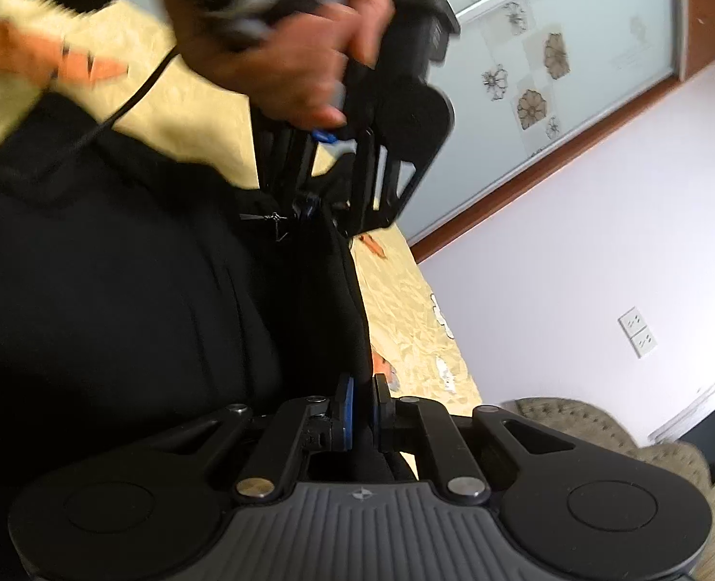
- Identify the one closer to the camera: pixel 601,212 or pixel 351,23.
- Pixel 351,23
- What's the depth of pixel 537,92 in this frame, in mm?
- ~1053 millimeters
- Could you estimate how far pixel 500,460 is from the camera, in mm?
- ~68 millimeters
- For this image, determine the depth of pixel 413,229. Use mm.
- ~1537 millimeters
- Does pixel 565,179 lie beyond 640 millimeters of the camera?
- Yes
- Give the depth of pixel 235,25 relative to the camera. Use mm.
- ~105 millimeters
